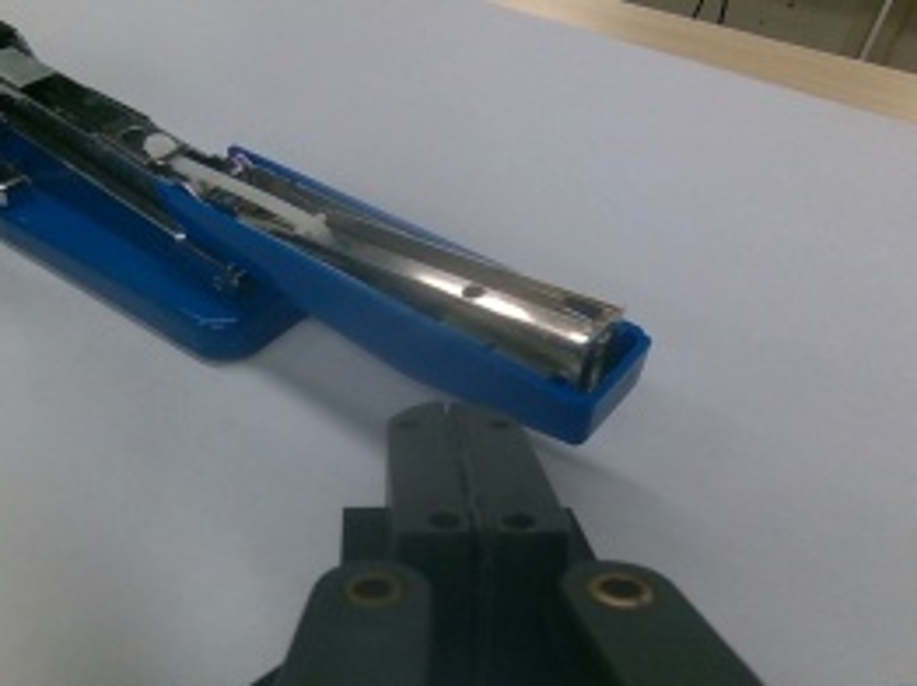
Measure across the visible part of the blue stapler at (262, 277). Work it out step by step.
Actual span ≈ 4.5 cm
Opposite edges: (225, 359), (307, 181)
Span in pixels = √((307 − 225)² + (359 − 181)²) = 196 px
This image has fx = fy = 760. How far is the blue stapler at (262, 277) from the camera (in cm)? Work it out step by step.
Distance from the camera = focal length × actual span ÷ span in pixels = 760 × 4.5 ÷ 196 = 17.4 cm
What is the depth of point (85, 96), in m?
0.21
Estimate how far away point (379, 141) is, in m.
0.25
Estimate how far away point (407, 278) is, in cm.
14.7
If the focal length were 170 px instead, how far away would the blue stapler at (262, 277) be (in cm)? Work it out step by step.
Distance from the camera = focal length × actual span ÷ span in pixels = 170 × 4.5 ÷ 196 = 3.9 cm
